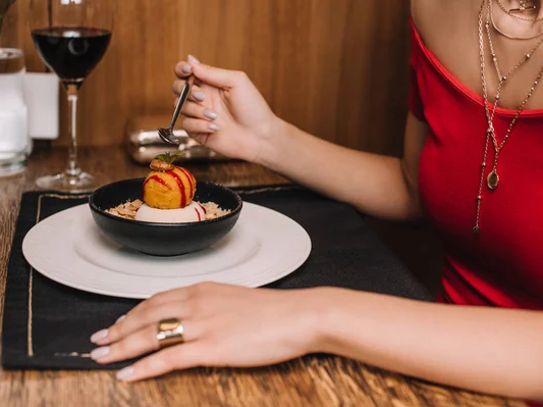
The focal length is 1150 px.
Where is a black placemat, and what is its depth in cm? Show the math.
Pixel: (78, 312)
Edges: (5, 309), (378, 242)
Span in pixels = √((378 - 5)² + (309 - 242)²) = 379 px
Actual span ≈ 35.0 cm
Distance from the camera = focal length × actual span / span in pixels = 1150 × 35.0 / 379 = 106.2 cm
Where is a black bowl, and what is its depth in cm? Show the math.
Pixel: (162, 232)
Edges: (93, 217), (235, 221)
Span in pixels = √((235 - 93)² + (221 - 217)²) = 142 px
Actual span ≈ 13.2 cm
Distance from the camera = focal length × actual span / span in pixels = 1150 × 13.2 / 142 = 106.9 cm
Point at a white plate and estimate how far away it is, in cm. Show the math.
Pixel: (153, 274)
Edges: (24, 256), (310, 250)
Span in pixels = √((310 - 24)² + (256 - 250)²) = 286 px
Actual span ≈ 26.7 cm
Distance from the camera = focal length × actual span / span in pixels = 1150 × 26.7 / 286 = 107.4 cm
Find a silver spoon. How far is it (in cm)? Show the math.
Pixel: (181, 99)
Edges: (165, 142), (192, 75)
Span in pixels = √((192 - 165)² + (142 - 75)²) = 72 px
Actual span ≈ 8.1 cm
Distance from the camera = focal length × actual span / span in pixels = 1150 × 8.1 / 72 = 129.4 cm
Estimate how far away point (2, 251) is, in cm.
112.7
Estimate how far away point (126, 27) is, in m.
1.514
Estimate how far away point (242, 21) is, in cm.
155.4
